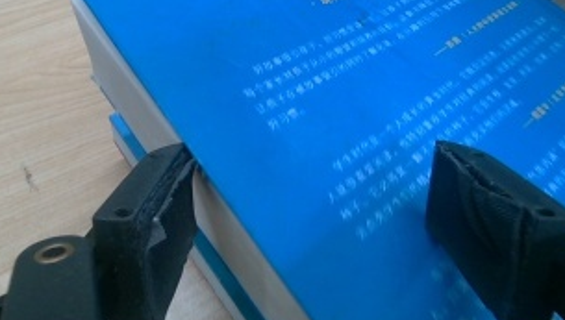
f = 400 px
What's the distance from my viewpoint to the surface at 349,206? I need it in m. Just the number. 0.095
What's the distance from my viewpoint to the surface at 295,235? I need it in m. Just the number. 0.089
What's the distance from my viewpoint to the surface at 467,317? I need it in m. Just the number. 0.087
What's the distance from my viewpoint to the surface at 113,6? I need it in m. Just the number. 0.124
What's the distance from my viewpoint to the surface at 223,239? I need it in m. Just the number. 0.111
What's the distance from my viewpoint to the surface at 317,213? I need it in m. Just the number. 0.092
